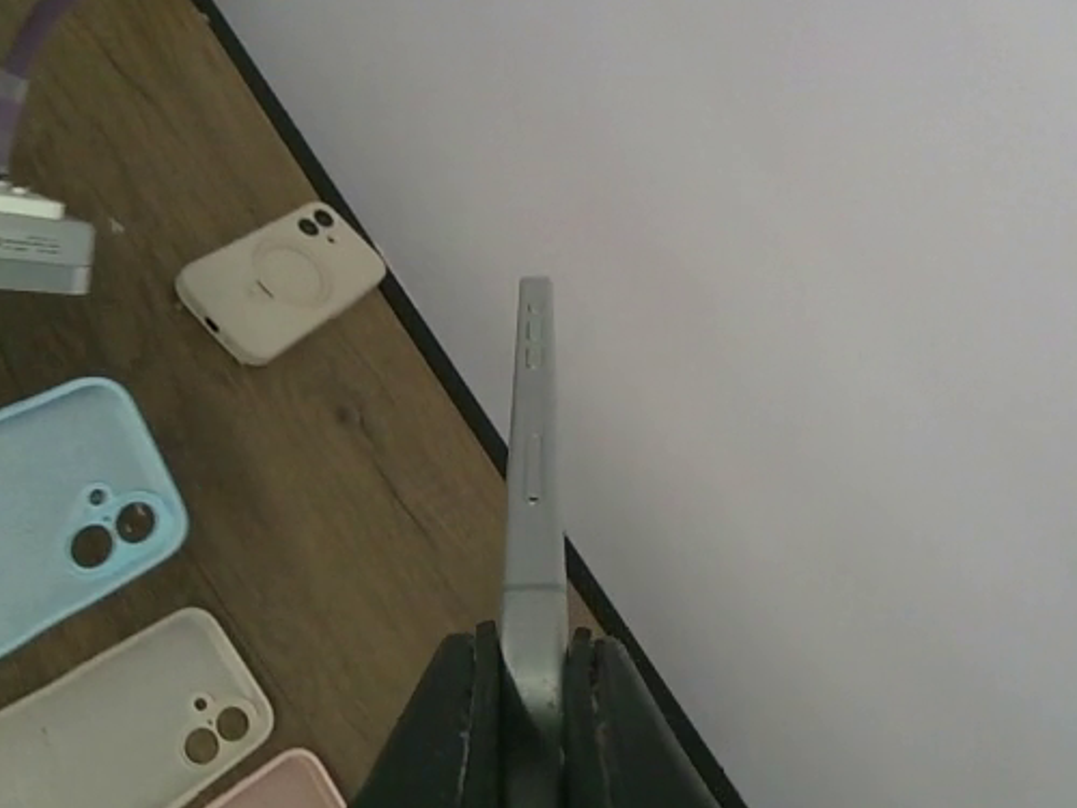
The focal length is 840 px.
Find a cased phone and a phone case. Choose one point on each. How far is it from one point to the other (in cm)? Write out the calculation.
Cased phone: at (296, 272), depth ≈ 56.7 cm
Phone case: at (33, 796), depth ≈ 33.8 cm
Offset across the image ≈ 24.7 cm
Depth offset = 56.7 − 33.8 = 22.9 cm
Distance = √(offset across the image² + depth offset²) = √(24.7² + 22.9²) = 33.7 cm
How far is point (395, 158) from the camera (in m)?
0.64
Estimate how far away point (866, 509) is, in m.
0.50
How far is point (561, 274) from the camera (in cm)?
57.9
